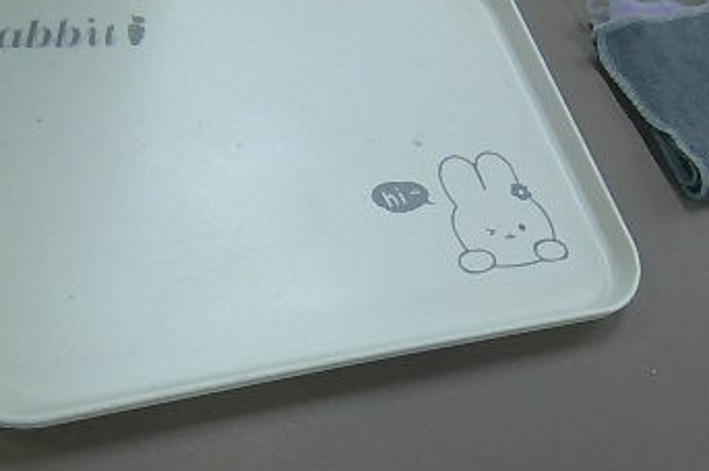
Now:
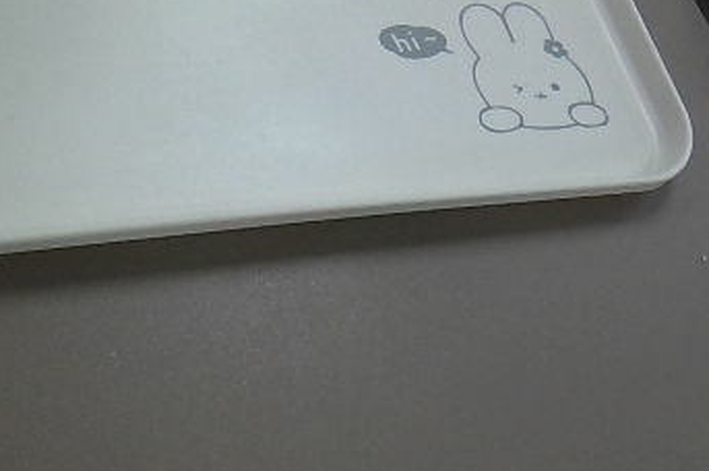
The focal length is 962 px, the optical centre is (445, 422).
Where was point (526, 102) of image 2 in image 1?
[497, 243]
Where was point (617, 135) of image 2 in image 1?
[576, 267]
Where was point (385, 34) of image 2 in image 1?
[376, 191]
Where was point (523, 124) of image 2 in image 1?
[496, 264]
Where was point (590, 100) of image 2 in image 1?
[552, 236]
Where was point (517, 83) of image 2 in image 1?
[490, 226]
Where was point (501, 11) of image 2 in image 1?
[473, 161]
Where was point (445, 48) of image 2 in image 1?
[428, 200]
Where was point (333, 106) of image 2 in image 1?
[336, 262]
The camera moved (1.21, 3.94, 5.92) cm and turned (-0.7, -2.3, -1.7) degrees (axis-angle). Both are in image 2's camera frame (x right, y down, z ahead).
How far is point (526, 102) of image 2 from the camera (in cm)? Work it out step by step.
Match in image 1: (497, 243)
Lens distortion: small
Without the rotation = (497, 243) rotated by (0.7, 2.3, 1.7) degrees = (541, 232)
Disparity in y = 232 - 102 = 130 px
Pixels from centre = 232 - 422 = -190 px
Depth = (focal length · move down - pixels from centre · move ahead) / disparity = (962 · 3.94 - (-190) · 5.92) / 130 = (3790.28 - (-1124.8)) / 130 = 4915.08 / 130 = 37.8 cm
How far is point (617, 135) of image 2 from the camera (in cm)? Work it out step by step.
Match in image 1: (576, 267)
Lens distortion: small
Without the rotation = (576, 267) rotated by (0.7, 2.3, 1.7) degrees = (621, 258)
Disparity in y = 258 - 135 = 123 px
Pixels from centre = 258 - 422 = -164 px
Depth = (focal length · move down - pixels from centre · move ahead) / disparity = (962 · 3.94 - (-164) · 5.92) / 123 = (3790.28 - (-970.88)) / 123 = 4761.16 / 123 = 38.7 cm
